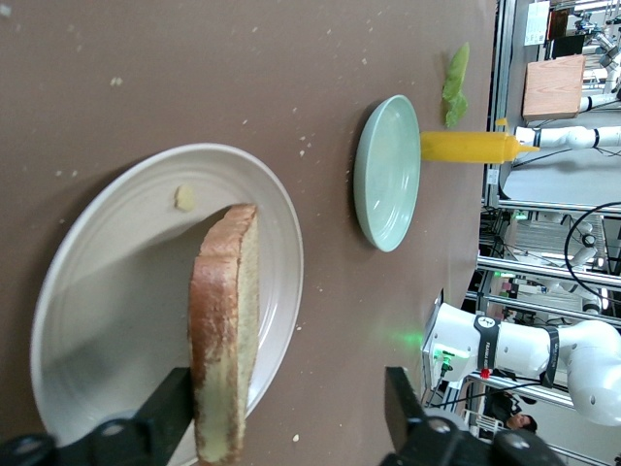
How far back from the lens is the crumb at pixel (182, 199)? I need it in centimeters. 22.9 cm
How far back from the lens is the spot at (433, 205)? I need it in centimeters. 78.6 cm
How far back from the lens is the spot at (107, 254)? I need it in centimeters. 19.0 cm
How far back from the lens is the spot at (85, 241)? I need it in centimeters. 17.9 cm
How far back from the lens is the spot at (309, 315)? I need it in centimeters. 39.3 cm
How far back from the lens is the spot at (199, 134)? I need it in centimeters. 24.2 cm
